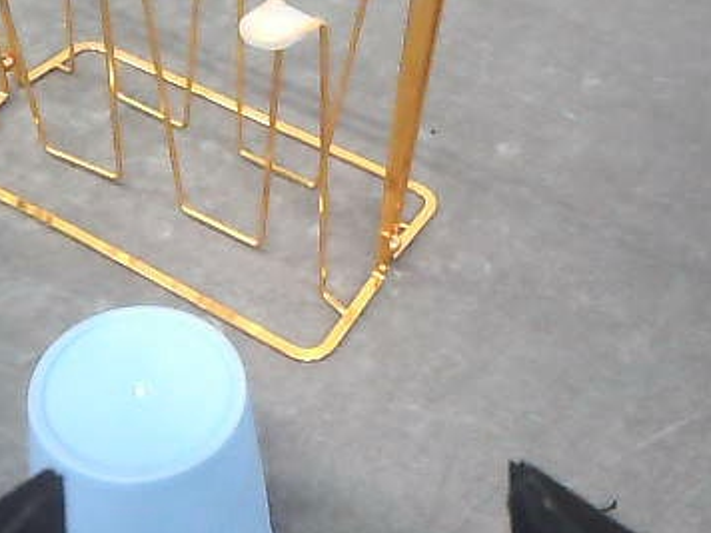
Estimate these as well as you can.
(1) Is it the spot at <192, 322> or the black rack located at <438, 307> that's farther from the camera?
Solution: can't see any black rack
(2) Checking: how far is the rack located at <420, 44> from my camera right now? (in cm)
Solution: 32.9
